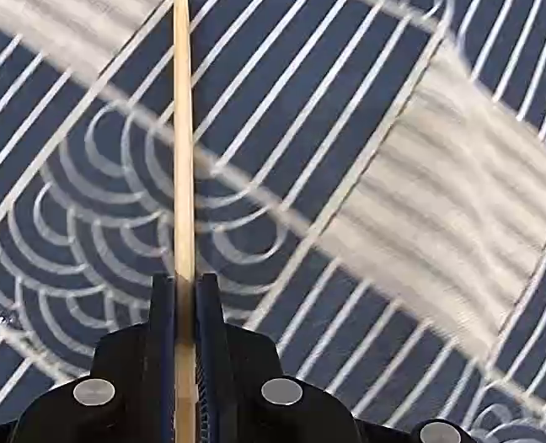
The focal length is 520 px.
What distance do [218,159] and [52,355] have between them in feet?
0.240

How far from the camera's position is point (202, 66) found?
0.481 ft

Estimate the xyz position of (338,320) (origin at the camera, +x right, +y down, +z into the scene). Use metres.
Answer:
(0.019, 0.028, 0.146)

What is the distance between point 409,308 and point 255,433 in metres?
0.088

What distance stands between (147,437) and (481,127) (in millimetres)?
138

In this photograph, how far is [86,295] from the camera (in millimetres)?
136

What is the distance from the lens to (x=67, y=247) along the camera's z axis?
13.7 cm

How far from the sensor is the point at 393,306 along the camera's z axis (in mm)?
149

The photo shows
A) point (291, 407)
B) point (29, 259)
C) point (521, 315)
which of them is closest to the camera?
point (291, 407)

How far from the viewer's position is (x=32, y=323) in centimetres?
13.3

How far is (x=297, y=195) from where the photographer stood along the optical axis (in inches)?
5.80

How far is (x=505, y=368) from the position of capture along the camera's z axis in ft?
0.504

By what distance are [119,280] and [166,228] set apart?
19 millimetres

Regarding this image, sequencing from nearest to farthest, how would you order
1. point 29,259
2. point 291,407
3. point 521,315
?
1. point 291,407
2. point 29,259
3. point 521,315

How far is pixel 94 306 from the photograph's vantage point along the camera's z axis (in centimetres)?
13.7

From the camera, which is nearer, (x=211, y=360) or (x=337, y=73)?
(x=211, y=360)

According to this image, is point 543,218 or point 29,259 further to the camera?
point 543,218

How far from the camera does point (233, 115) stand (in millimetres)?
147

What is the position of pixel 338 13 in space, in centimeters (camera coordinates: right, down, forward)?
(2.2, -6.5, 15.4)

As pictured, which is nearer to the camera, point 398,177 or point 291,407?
point 291,407

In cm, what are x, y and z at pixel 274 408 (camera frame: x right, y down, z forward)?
(0.1, 2.8, 7.6)

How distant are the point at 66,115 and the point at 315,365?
0.334ft

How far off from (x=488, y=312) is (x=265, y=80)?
10.0 cm
